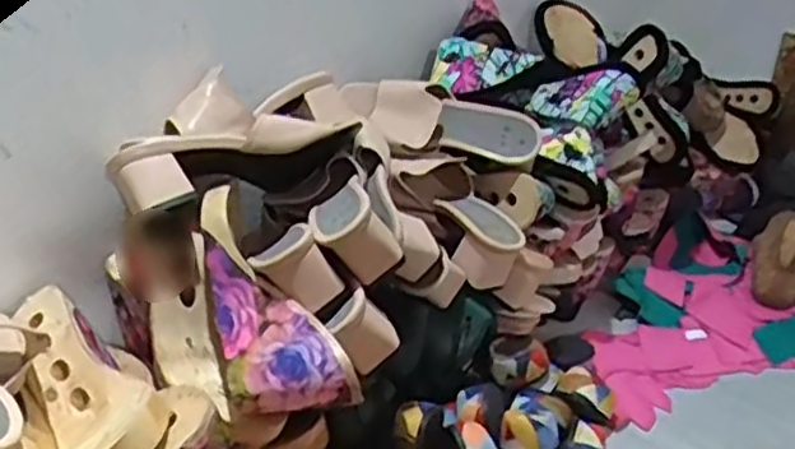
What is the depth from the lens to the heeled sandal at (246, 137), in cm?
75.2
